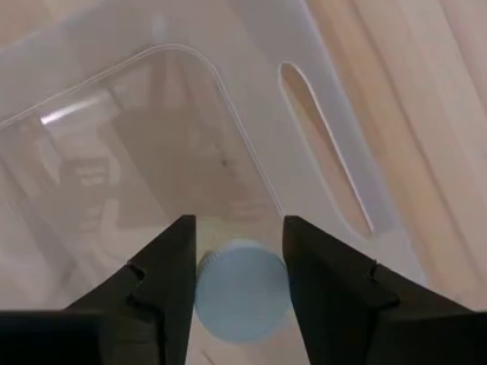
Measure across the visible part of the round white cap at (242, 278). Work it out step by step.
Physical span ≈ 2.7 cm
Opposite edges: (242, 240), (242, 343)
Span in the image = 343 - 240 = 103 px
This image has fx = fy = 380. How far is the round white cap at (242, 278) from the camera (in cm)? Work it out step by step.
Distance = focal length × physical span / span in the image = 380 × 2.7 / 103 = 10.0 cm
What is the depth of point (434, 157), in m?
0.178
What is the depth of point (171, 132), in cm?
16.3
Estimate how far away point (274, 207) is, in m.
0.171
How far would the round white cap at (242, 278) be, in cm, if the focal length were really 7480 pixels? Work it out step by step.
Distance = focal length × physical span / span in the image = 7480 × 2.7 / 103 = 196.1 cm
